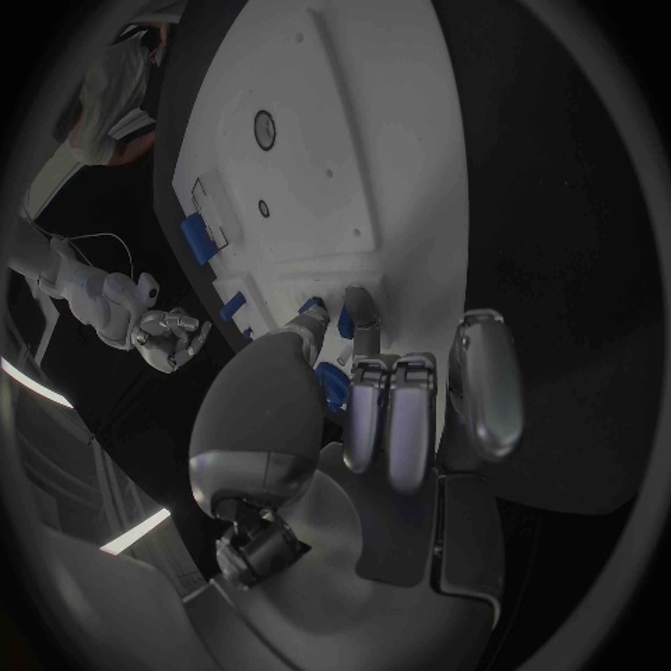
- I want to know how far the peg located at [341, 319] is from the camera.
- About 5.3 inches.
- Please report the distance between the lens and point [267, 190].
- About 4.6 inches.
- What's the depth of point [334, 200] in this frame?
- About 3.8 inches.
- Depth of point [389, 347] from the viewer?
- About 5.8 inches.
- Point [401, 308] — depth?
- About 5.0 inches.
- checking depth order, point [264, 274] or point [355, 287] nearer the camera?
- Point [355, 287].
